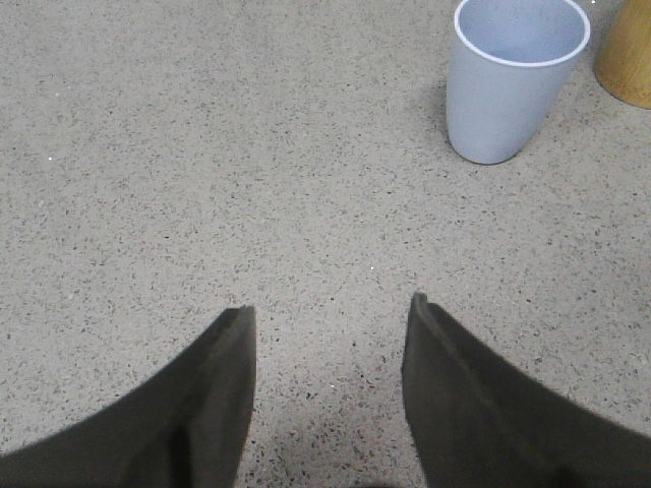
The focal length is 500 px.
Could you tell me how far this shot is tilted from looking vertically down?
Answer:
30°
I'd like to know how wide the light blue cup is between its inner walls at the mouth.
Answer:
7 centimetres
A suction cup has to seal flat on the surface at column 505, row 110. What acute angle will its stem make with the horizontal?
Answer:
7°
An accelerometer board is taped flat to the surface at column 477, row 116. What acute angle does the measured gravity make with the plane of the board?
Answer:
8°
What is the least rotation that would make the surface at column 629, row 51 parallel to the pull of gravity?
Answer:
1°
